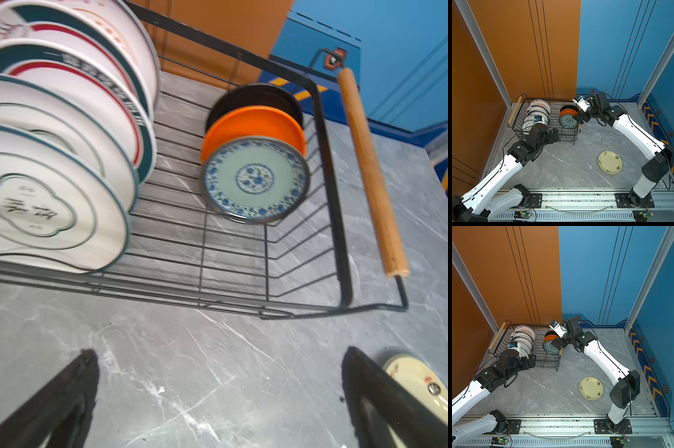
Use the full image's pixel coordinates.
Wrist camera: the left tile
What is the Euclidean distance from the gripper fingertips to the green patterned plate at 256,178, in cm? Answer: 28 centimeters
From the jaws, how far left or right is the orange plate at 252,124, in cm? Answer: 5 centimeters right
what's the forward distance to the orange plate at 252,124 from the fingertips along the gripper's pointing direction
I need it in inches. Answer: 11 inches
